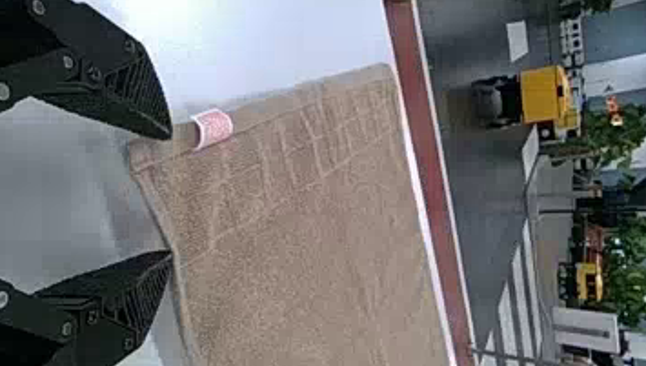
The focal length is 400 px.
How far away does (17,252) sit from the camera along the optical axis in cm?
17.1

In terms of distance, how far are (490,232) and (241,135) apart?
406.0 centimetres

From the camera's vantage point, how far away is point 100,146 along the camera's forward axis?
205 millimetres

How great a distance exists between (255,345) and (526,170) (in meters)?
6.520

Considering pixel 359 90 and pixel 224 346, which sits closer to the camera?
pixel 224 346

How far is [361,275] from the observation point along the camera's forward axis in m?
0.395

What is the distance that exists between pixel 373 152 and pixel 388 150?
37 mm

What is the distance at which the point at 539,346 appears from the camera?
5552 millimetres

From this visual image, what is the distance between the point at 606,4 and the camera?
7.278 metres

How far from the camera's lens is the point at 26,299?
0.115 meters

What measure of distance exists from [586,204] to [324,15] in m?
8.315

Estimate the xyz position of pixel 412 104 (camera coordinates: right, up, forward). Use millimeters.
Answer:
(563, 496, 2533)

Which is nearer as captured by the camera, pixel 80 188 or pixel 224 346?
pixel 80 188

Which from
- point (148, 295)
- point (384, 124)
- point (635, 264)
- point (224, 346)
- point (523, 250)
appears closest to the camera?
point (148, 295)

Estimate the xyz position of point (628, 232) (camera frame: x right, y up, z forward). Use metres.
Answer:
(5.474, -0.883, 7.131)

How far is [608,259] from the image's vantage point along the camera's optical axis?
7.362 m

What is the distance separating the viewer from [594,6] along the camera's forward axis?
7411 mm

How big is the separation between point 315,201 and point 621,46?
8995 mm

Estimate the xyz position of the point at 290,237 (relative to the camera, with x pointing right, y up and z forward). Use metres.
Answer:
(-0.026, -0.043, 0.311)

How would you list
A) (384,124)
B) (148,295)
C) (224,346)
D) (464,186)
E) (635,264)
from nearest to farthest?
1. (148,295)
2. (224,346)
3. (384,124)
4. (464,186)
5. (635,264)

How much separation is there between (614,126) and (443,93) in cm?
588.6

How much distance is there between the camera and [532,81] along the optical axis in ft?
13.760

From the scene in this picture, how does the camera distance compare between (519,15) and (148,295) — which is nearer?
(148,295)
